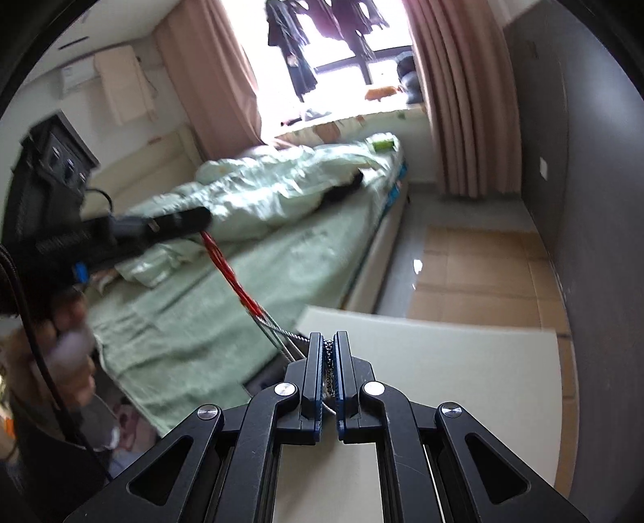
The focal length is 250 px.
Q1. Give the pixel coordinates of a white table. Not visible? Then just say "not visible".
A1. (444, 363)

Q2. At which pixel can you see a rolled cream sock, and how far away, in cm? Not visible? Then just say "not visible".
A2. not visible

